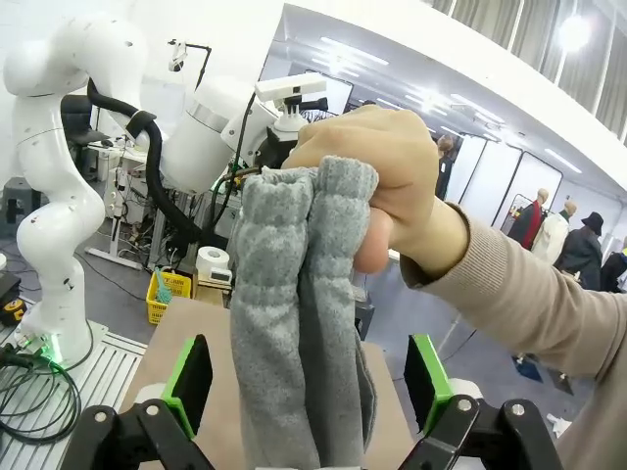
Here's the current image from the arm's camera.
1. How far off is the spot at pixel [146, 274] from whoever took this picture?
237.8 cm
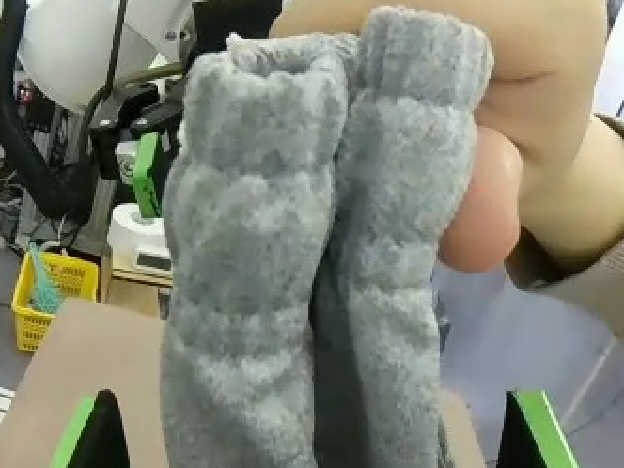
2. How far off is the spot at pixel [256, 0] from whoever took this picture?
32.4 cm
